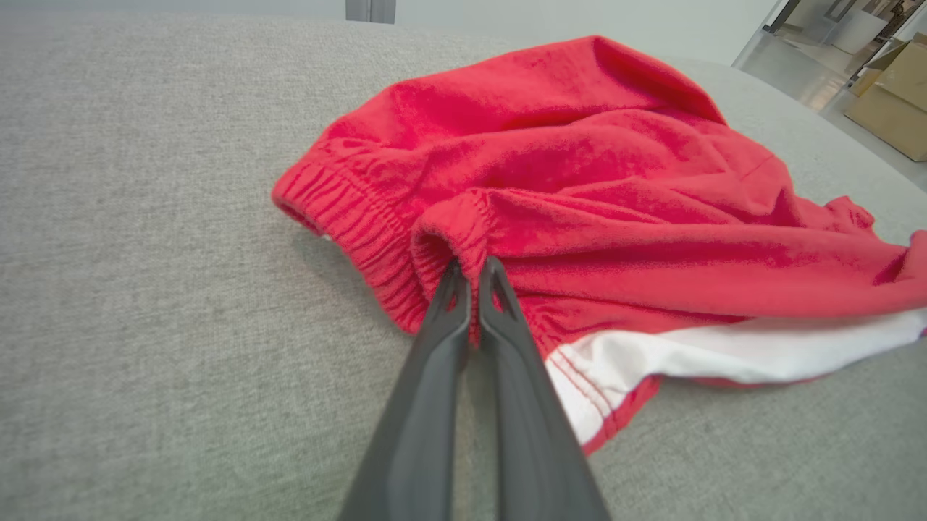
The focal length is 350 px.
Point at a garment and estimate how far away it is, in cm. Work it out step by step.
Pixel: (552, 158)
Edge pixels: (376, 96), (812, 377)
Size in pixels = √((812 − 376)² + (377 − 96)²) = 519 px
True size ≈ 20.5 cm
Distance from the camera = focal length × true size ÷ size in pixels = 350 × 20.5 ÷ 519 = 13.8 cm
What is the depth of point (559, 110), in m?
0.165
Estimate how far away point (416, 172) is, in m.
0.110
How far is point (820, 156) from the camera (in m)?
0.329
